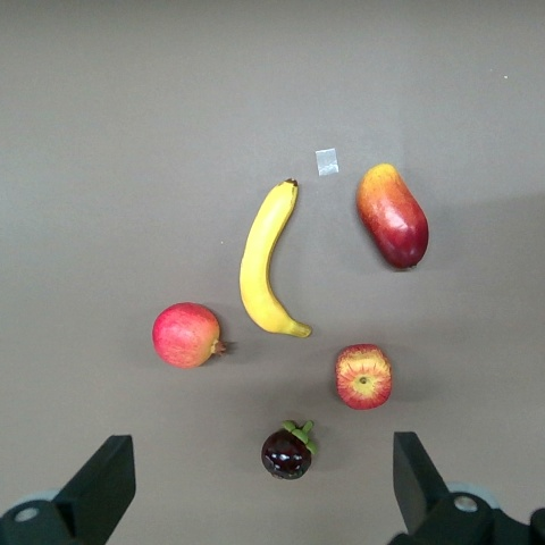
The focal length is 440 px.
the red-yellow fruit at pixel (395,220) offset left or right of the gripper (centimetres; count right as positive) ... +12.0
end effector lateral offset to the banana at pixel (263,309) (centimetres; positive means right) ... -2.6
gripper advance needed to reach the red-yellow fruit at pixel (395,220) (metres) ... 0.324
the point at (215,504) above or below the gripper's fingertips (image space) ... below
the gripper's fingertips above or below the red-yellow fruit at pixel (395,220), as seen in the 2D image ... below
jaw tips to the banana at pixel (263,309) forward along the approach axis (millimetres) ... 356
